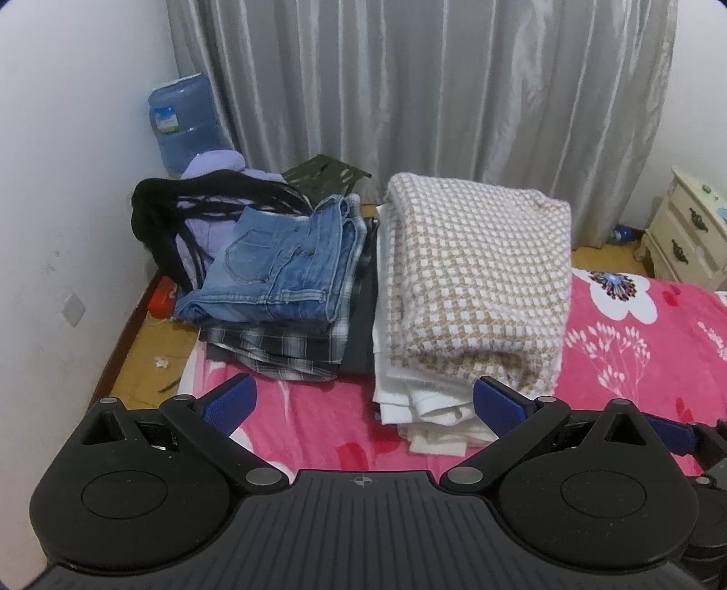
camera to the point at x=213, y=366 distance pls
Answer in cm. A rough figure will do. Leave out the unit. 44
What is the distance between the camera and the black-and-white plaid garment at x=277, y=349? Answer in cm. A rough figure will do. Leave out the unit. 39
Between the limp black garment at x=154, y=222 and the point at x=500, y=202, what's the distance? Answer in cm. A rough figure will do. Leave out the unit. 76
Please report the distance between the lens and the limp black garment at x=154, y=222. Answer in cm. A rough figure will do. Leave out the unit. 70
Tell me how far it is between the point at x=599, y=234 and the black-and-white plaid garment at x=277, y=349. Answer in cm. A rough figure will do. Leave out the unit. 144
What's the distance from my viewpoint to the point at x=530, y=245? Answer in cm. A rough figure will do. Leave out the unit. 30
